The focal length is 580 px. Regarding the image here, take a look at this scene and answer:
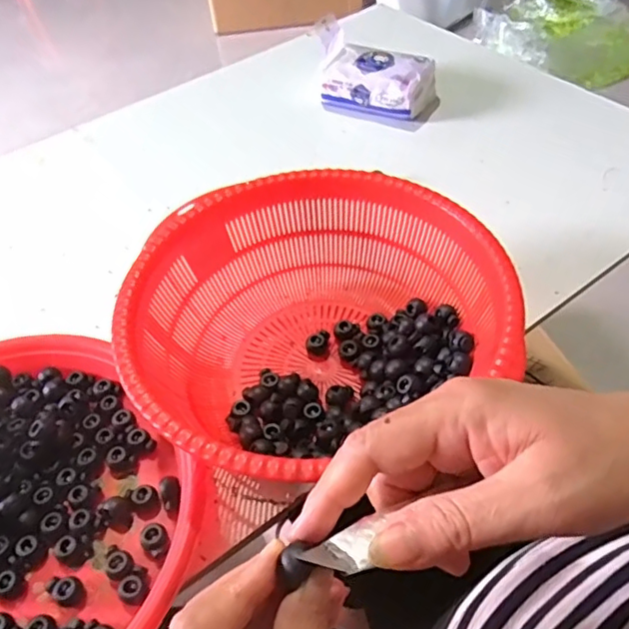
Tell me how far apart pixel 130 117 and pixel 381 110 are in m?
0.268

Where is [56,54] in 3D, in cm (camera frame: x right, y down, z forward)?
(-81.1, -81.7, 183.8)

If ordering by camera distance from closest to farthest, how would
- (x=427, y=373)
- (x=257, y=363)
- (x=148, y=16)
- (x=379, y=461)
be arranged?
1. (x=379, y=461)
2. (x=427, y=373)
3. (x=257, y=363)
4. (x=148, y=16)

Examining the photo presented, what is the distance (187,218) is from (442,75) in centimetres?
39.4

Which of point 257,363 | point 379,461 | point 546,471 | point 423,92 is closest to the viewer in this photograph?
point 546,471

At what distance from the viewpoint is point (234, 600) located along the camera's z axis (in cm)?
18.8

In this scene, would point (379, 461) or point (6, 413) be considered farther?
point (6, 413)

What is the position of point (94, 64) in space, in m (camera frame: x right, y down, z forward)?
(-0.678, -0.770, 1.801)

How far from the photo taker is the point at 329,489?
0.672ft

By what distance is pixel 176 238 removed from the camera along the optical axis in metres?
0.387

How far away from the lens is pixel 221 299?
1.425ft

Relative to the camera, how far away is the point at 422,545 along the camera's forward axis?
0.621ft

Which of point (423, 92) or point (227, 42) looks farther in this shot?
point (227, 42)

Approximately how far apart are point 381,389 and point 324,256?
0.128 metres

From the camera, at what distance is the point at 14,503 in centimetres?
34.0

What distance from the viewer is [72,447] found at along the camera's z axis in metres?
0.371

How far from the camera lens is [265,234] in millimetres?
433

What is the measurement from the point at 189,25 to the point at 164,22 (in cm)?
10.0

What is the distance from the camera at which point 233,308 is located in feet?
1.438

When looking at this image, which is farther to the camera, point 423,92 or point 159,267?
point 423,92

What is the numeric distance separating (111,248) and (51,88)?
148.3 centimetres

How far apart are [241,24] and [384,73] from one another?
4.084ft

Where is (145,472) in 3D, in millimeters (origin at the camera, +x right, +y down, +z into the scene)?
(-107, 100, 369)
